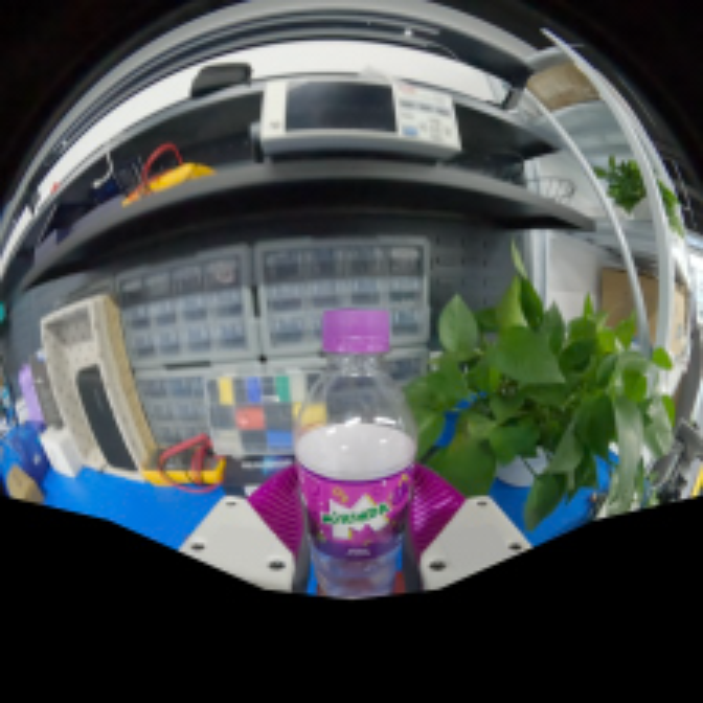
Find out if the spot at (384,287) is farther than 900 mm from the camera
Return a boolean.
false
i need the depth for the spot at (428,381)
Approximately 29.0 cm.
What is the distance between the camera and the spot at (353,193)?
Estimated at 33.9 cm.
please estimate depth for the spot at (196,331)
Its depth is about 39.9 cm.
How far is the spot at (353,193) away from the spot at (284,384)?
approx 29.6 cm
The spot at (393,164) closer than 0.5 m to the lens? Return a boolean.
true
